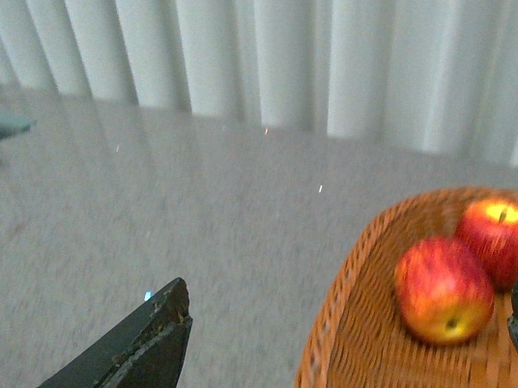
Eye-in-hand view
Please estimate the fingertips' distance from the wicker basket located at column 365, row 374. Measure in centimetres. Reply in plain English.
Right now, the wicker basket located at column 365, row 374 is 19.5 cm from the gripper tips.

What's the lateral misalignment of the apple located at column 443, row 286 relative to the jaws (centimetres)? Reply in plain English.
The left/right gap between the gripper fingers and the apple located at column 443, row 286 measures 8.1 cm right.

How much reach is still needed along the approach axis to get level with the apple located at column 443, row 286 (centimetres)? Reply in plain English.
The approach depth from the fingertips to the apple located at column 443, row 286 is about 11.6 cm.

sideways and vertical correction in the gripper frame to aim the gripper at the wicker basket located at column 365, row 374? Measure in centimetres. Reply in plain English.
The sideways and vertical offset from the gripper's axis to the wicker basket located at column 365, row 374 is 3.1 cm right and 16.8 cm down.

